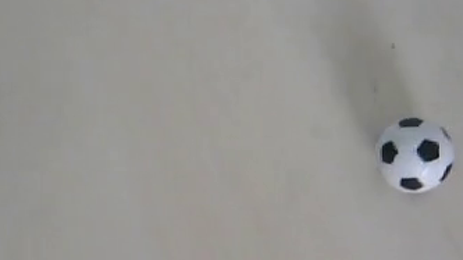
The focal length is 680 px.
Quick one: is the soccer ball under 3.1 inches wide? yes
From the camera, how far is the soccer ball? 12 inches
